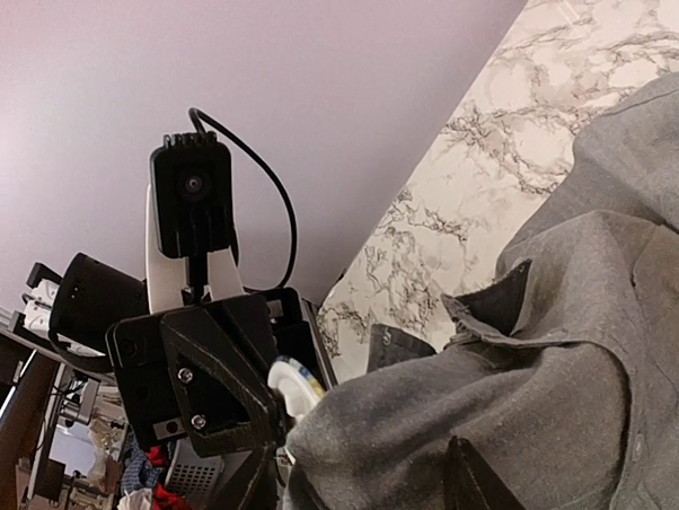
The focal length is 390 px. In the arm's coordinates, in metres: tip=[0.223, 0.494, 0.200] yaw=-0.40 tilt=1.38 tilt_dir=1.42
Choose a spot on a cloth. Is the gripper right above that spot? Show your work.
Cloth: pixel (627, 251)
Where the gripper would land: (602, 489)
Gap right in the image ~ 0.080 m
Gap up in the image ~ 0.110 m
Image right, in the arm's axes = (cos(yaw), sin(yaw)) = (cos(-0.40), sin(-0.40)) = (0.921, -0.389)
Image up, in the arm's axes = (-sin(yaw), cos(yaw)) = (0.389, 0.921)
Move = gap right * image right + gap up * image up = 0.080 * (0.921, -0.389) + 0.110 * (0.389, 0.921) = (0.116, 0.070) m
Target = tip + move = (0.223, 0.494) + (0.116, 0.070) = (0.339, 0.564) m
Distance to move = sqrt(0.116**2 + 0.070**2) = 0.135 m
Lined up (within 0.02 m)? 0.135 >= 0.02, so no
